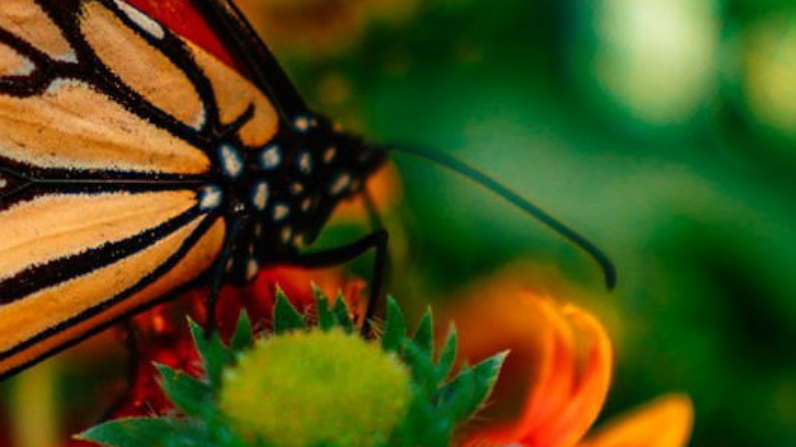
[INFO] camera-to-hairy flower disc at column 316, row 396 distance: 7 inches
